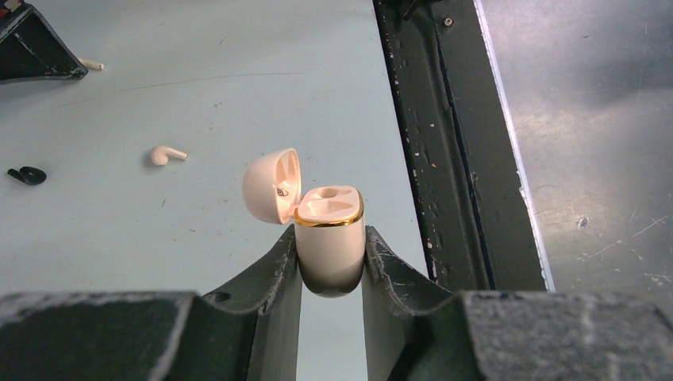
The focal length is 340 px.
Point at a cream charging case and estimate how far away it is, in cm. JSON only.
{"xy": [325, 212], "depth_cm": 10.6}
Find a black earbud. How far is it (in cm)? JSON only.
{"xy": [28, 175], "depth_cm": 29.7}
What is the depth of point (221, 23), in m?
0.361
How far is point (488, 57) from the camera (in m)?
0.397
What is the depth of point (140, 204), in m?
0.315
